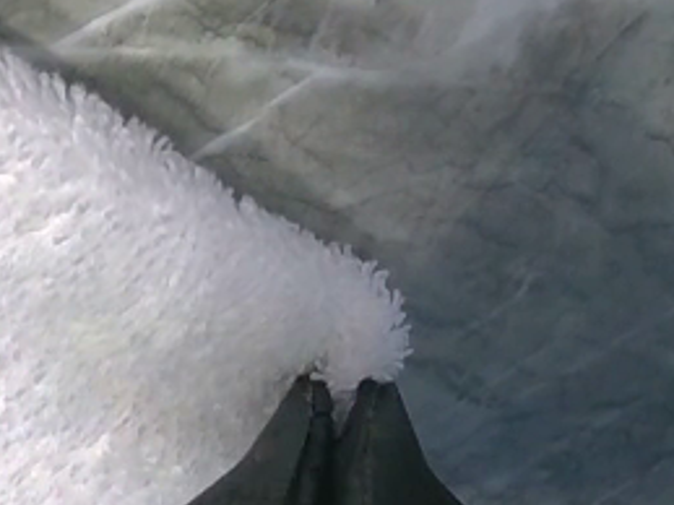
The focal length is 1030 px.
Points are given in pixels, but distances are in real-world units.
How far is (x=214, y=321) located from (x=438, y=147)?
3.9cm

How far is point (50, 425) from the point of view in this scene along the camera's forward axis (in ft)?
0.48

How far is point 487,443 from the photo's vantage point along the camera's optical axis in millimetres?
167

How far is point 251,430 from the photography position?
154 mm

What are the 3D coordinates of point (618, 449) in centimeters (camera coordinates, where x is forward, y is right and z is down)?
(17.3, 4.8, 3.4)

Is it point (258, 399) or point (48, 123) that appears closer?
point (48, 123)

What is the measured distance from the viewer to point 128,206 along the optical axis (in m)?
0.13

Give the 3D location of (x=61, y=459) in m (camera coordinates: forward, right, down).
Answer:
(0.151, -0.040, 0.030)

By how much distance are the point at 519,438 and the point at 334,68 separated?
74 millimetres

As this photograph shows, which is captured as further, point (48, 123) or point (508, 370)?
point (508, 370)

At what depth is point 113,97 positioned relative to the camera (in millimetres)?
123

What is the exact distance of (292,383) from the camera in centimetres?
13.9

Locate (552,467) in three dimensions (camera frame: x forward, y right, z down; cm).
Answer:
(17.3, 3.7, 3.7)

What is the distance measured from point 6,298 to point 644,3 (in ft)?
0.29

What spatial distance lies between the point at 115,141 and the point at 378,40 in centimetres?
3.4

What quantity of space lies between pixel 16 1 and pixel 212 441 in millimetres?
70

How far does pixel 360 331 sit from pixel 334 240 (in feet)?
0.05

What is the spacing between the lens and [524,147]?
0.14m

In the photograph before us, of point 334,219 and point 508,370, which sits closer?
point 334,219

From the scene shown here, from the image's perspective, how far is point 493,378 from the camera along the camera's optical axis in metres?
0.16

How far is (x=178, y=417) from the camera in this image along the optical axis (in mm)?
151
